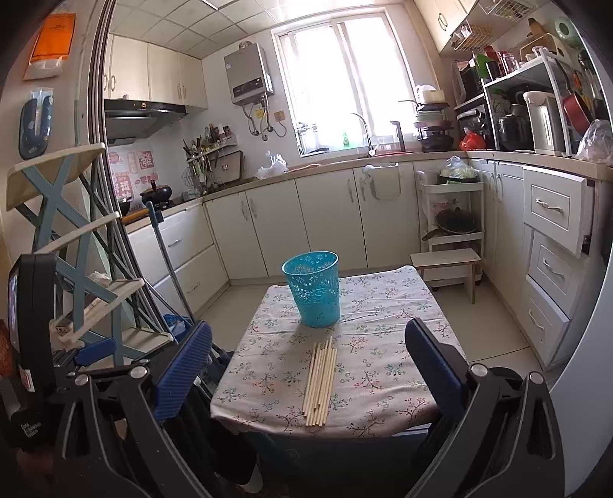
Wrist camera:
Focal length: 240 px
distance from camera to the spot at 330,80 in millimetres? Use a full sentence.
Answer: Measured from the camera, the spot at 330,80 is 1614 millimetres away.
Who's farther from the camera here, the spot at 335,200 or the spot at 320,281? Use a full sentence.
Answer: In terms of distance to the camera, between the spot at 335,200 and the spot at 320,281 the larger belongs to the spot at 335,200.
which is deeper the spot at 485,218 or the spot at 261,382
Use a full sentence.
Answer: In this photo, of the spot at 485,218 and the spot at 261,382, the more distant one is the spot at 485,218.
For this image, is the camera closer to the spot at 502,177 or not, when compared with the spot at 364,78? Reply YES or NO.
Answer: YES
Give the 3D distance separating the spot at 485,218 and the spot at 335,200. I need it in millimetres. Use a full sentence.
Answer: From the spot at 485,218 to the spot at 335,200 it is 935 millimetres.
